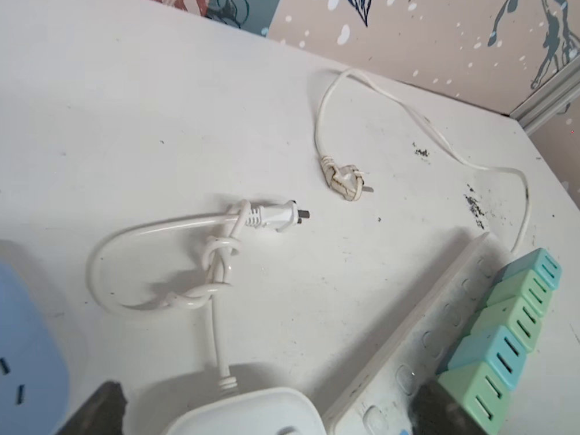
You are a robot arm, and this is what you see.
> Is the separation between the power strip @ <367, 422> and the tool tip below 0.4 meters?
yes
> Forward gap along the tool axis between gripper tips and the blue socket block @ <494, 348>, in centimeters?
About 11.5 centimeters, forward only.
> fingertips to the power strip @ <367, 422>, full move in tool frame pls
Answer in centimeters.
Shift 6.2 centimeters to the right, 13.8 centimeters down and 8.4 centimeters forward.
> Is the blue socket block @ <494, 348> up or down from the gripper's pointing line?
You'd move down.
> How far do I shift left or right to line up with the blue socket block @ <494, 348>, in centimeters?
Close to 14.9 centimeters to the right.
